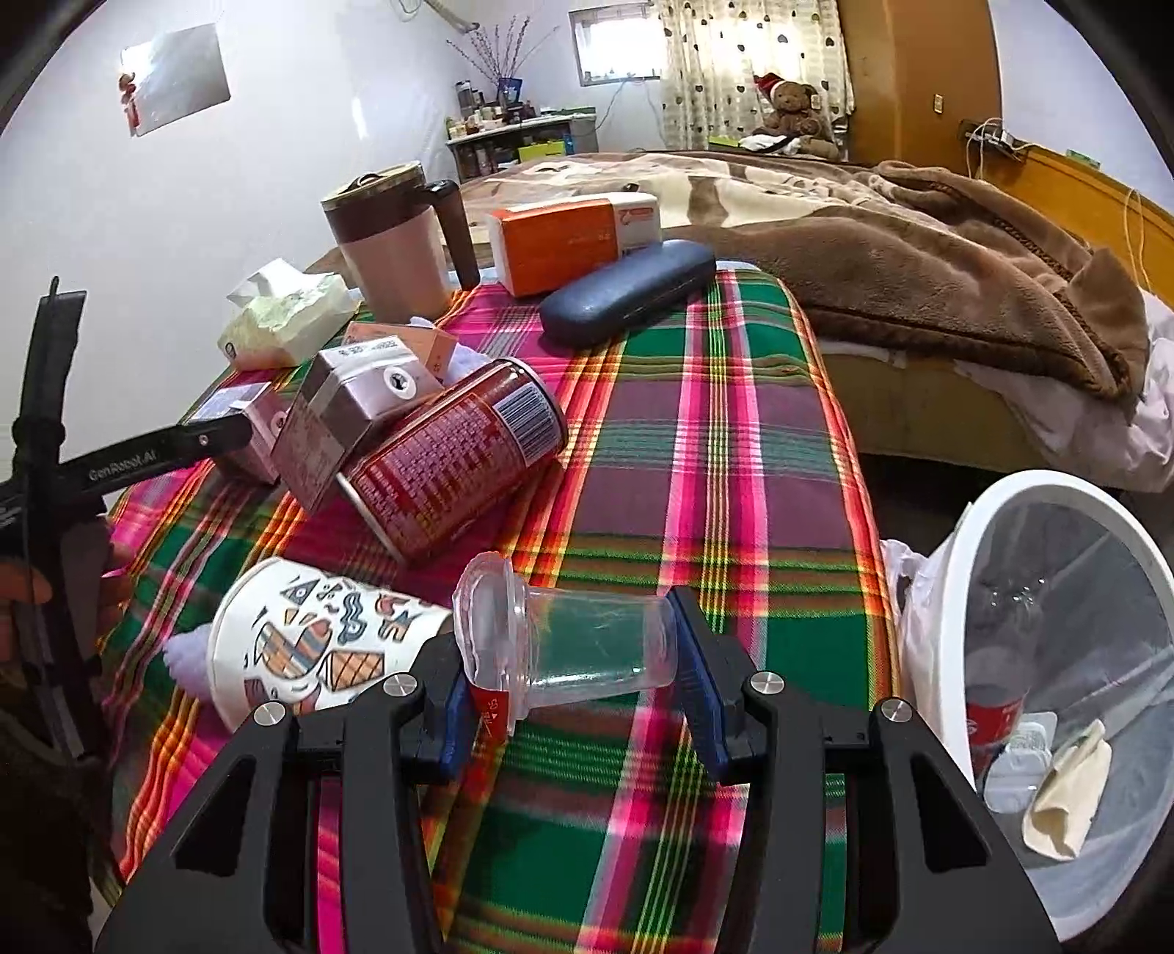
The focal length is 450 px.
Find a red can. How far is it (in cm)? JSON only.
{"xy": [467, 448], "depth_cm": 15.7}
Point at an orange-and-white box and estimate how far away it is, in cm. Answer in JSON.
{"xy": [544, 243], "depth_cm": 29.8}
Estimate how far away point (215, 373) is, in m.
1.060
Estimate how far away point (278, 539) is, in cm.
20.0
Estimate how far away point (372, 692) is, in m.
0.073
